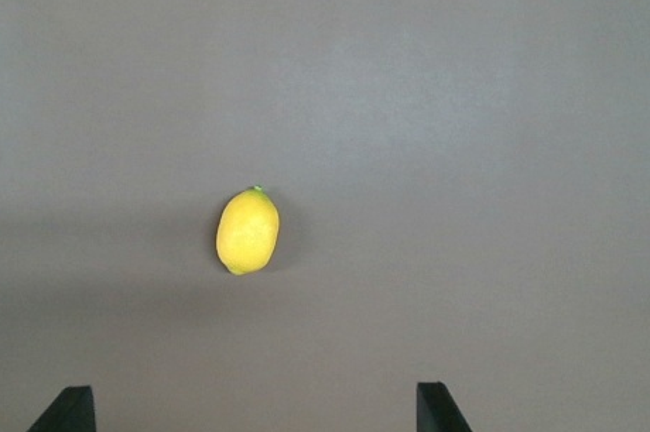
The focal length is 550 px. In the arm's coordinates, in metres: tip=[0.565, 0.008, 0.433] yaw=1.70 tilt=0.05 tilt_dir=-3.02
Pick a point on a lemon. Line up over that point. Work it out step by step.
Lemon: pixel (250, 222)
Going straight down, the gripper lands at: (278, 227)
Gap right in the image: about -0.027 m
Gap up in the image: about 0.008 m
Image right, in the arm's axes = (cos(yaw), sin(yaw)) = (cos(1.70), sin(1.70)) = (-0.129, 0.992)
Image up, in the arm's axes = (-sin(yaw), cos(yaw)) = (-0.992, -0.129)
Move = gap right * image right + gap up * image up = -0.027 * (-0.129, 0.992) + 0.008 * (-0.992, -0.129) = (-0.004, -0.028) m
Target = tip + move = (0.565, 0.008) + (-0.004, -0.028) = (0.561, -0.020) m
Distance to move = sqrt((-0.004)^2 + (-0.028)^2) = 0.028 m
Lined up to begin with (within 0.02 m)? 0.028 >= 0.02, so no
